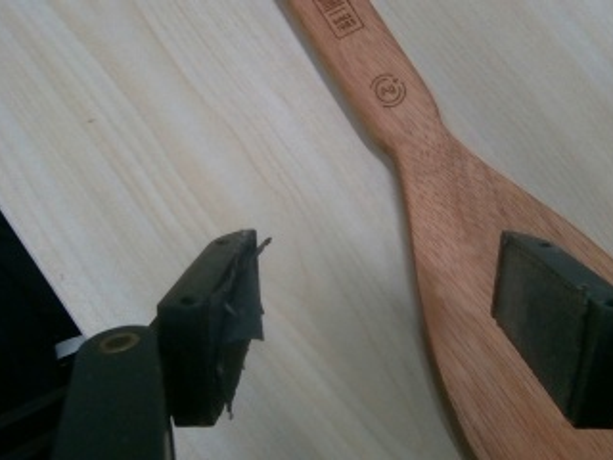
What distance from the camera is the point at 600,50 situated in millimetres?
146

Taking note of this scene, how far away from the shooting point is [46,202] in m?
0.144

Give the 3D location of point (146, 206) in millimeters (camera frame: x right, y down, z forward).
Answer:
(-53, -8, 143)

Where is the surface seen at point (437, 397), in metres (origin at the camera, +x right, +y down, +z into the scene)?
(0.043, 0.055, 0.133)

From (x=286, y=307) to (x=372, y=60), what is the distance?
0.288 feet

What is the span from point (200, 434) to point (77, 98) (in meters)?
0.119

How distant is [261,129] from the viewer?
0.145 meters

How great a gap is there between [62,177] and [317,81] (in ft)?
0.301

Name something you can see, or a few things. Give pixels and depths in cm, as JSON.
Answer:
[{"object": "wooden spatula", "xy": [470, 219], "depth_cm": 13.1}]

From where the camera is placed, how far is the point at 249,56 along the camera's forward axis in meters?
0.148

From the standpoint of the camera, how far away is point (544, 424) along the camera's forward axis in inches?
4.97

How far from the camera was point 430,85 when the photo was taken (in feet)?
0.479

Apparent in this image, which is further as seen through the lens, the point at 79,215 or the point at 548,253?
the point at 79,215

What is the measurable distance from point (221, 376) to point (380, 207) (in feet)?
0.281

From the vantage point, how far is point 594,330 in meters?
0.064

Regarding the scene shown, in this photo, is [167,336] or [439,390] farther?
[439,390]

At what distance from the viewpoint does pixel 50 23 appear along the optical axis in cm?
15.2
